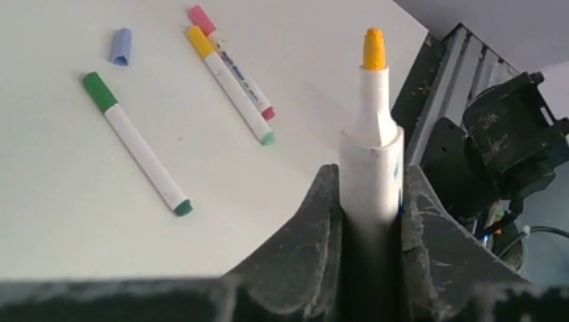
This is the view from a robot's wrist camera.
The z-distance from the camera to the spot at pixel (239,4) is 55.6 cm.
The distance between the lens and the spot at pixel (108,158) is 40.8 cm.
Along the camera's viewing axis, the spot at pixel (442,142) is 54.1 cm out.
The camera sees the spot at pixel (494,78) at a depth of 70.5 cm.
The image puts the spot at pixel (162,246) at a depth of 39.4 cm.
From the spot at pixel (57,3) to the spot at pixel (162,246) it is 20.9 cm.
